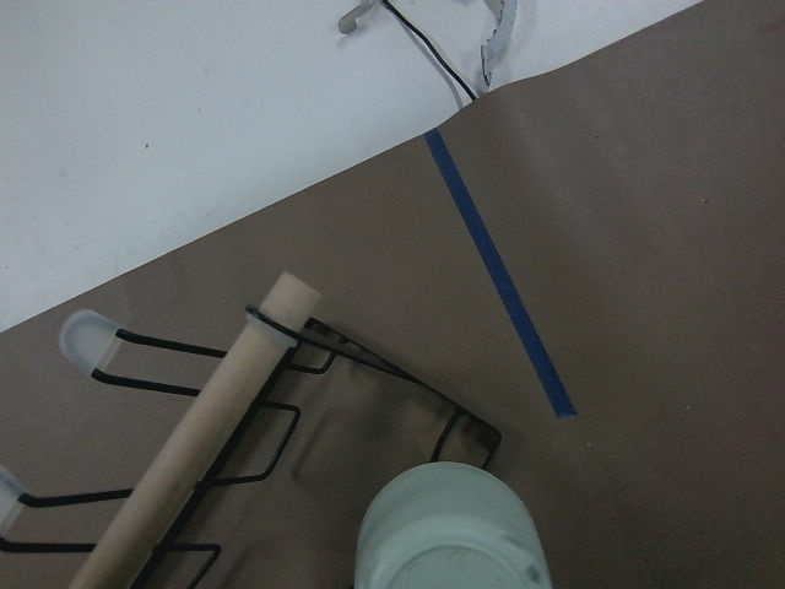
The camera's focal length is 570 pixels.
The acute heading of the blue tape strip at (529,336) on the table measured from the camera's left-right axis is 68 deg.
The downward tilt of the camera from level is 71 deg.
